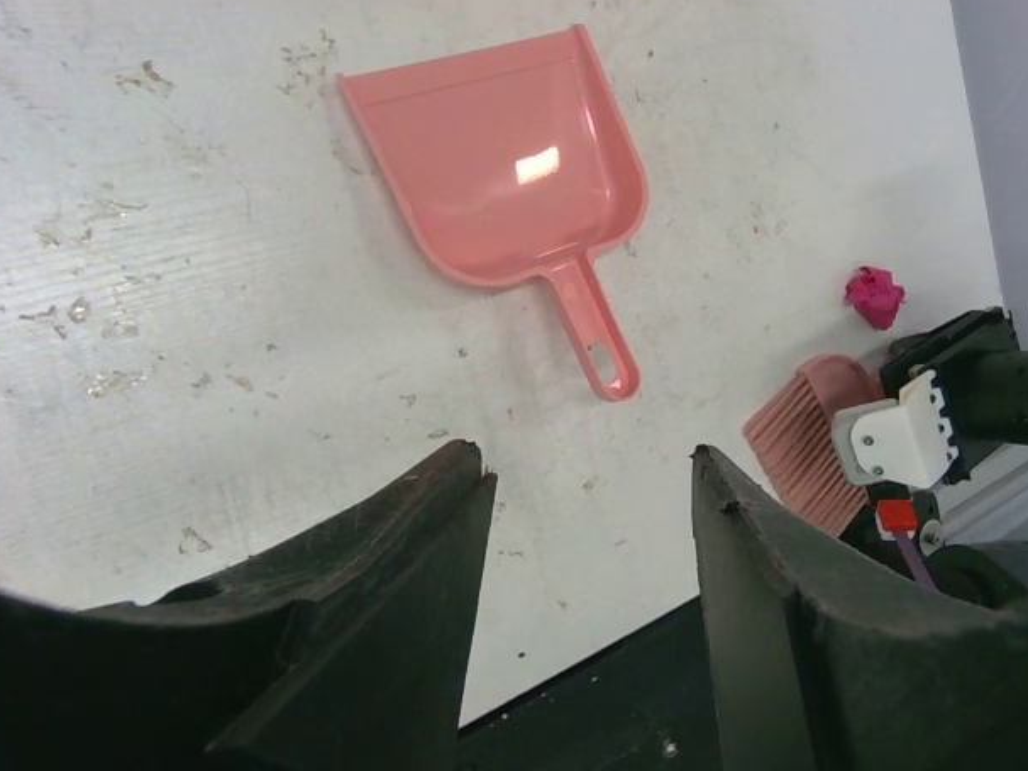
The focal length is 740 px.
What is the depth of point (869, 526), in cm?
53.2
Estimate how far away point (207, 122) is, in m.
0.331
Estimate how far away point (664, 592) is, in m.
0.459
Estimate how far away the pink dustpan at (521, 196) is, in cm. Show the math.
Real span ≈ 19.9 cm
Opposite edges: (461, 55), (607, 398)
Span in the image = √((607 − 461)² + (398 − 55)²) = 373 px
Distance = focal length × real span / span in the image = 740 × 19.9 / 373 = 39.5 cm
